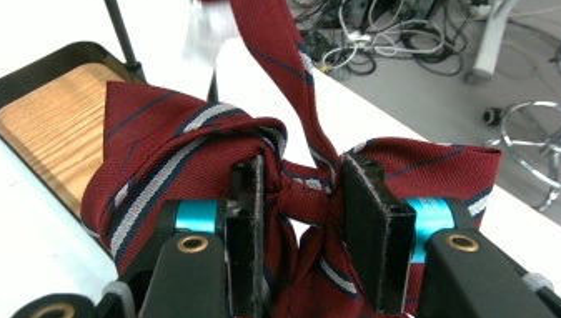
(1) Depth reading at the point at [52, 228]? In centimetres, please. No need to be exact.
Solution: 22
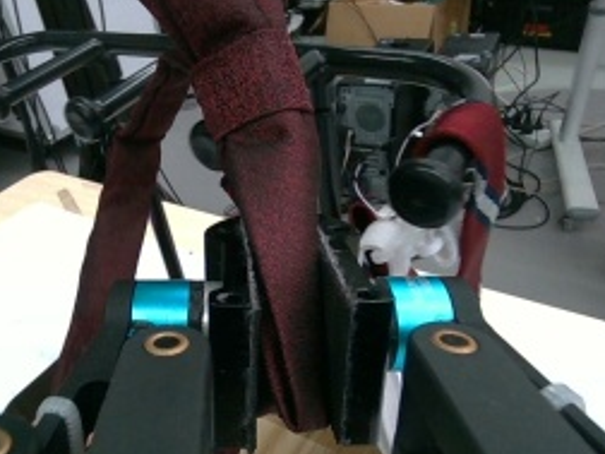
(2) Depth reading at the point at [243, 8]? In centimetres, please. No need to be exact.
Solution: 9
